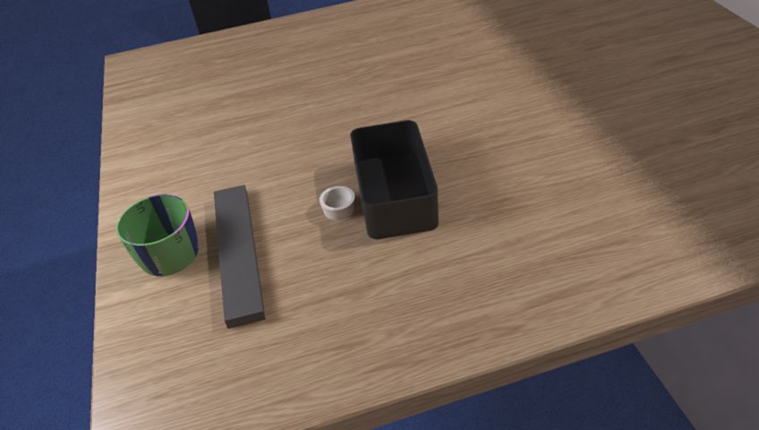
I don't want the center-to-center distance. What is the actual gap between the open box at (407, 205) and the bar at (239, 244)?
Approx. 0.105 metres.
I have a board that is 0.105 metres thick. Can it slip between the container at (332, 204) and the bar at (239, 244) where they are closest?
No.
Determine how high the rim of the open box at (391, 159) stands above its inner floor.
Approx. 0.042 metres.
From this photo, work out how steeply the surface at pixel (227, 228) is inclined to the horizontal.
Approx. 0°.
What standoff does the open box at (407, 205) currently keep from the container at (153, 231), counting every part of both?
Approx. 0.156 metres.
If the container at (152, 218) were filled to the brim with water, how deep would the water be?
Approx. 0.043 metres.
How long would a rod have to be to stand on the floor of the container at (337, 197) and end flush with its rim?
Approx. 0.013 metres.
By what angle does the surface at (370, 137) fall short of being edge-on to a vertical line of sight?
Approx. 0°.
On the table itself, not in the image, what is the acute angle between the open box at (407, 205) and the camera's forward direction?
Approx. 3°.
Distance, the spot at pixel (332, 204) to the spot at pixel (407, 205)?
Approx. 0.094 metres.
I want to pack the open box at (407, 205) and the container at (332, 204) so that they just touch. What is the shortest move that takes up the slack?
Approx. 0.006 metres.
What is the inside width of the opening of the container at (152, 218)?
Approx. 0.062 metres.
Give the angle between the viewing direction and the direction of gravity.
Approx. 46°.
